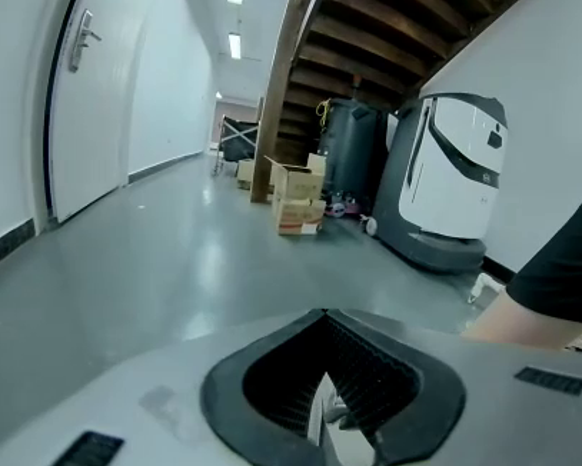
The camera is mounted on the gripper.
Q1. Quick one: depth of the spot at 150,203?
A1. 153.2 centimetres

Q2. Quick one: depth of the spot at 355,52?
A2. 139.7 centimetres

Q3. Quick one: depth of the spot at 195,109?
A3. 344.1 centimetres

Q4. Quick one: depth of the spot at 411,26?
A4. 105.1 centimetres

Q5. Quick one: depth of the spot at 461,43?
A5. 102.8 centimetres

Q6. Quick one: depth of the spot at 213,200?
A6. 186.0 centimetres

